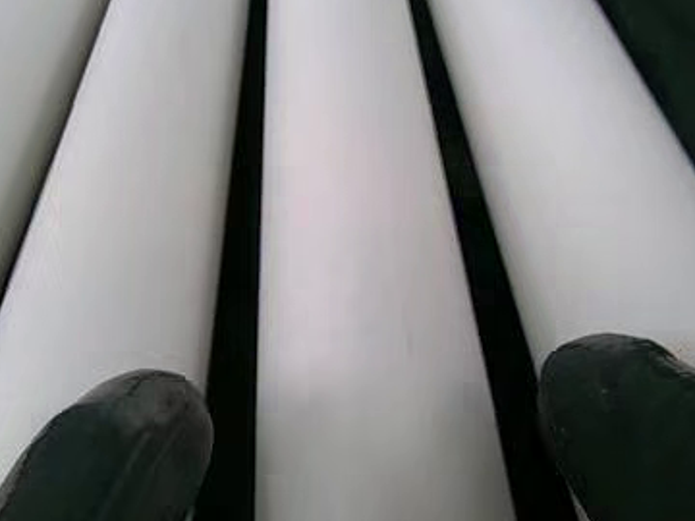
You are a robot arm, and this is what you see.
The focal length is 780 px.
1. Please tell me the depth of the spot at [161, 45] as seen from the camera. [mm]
It's roughly 168 mm from the lens.
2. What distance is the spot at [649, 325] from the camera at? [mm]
I'd estimate 114 mm.
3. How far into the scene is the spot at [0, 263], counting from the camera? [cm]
14.3 cm.
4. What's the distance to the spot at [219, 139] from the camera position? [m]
Looks like 0.160 m.
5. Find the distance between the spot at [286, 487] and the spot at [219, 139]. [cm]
7.8 cm
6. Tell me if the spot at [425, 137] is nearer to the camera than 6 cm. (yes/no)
no
